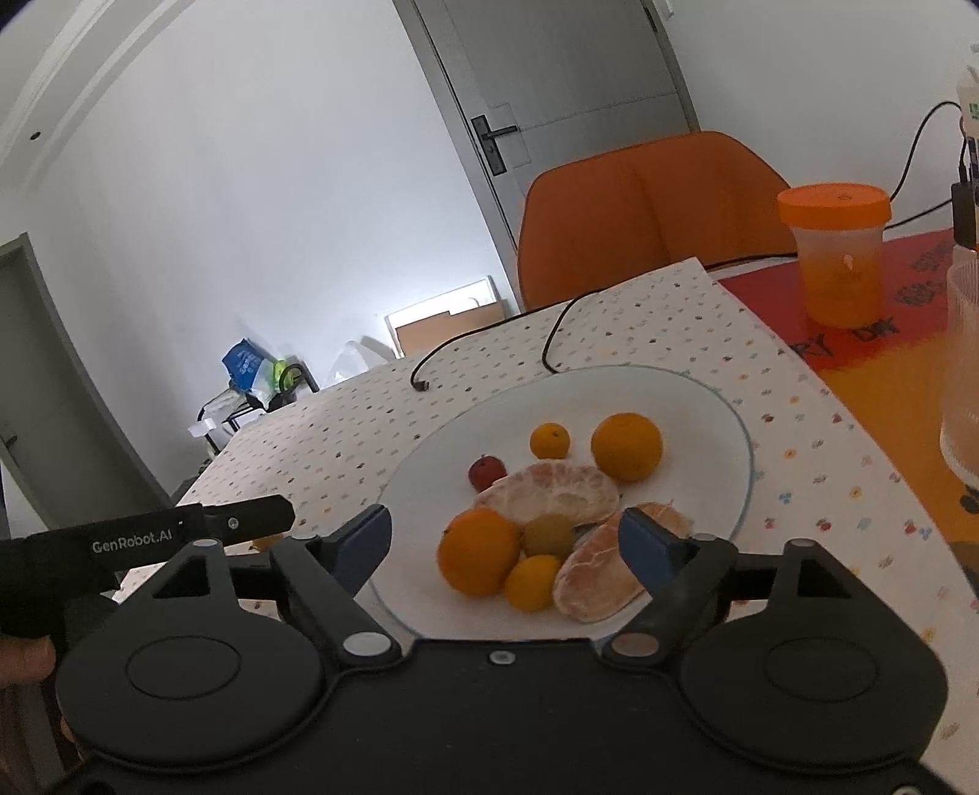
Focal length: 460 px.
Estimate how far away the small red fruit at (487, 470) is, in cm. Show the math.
True span: about 2.4 cm
Edge pixels: (469, 483), (501, 461)
Span in pixels = sqrt((501 - 469)^2 + (483 - 461)^2) = 39 px
Depth = focal length * true span / span in pixels = 460 * 2.4 / 39 = 28.3 cm
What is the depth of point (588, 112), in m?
1.378
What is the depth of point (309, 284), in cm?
178.6
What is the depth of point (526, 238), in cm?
66.9
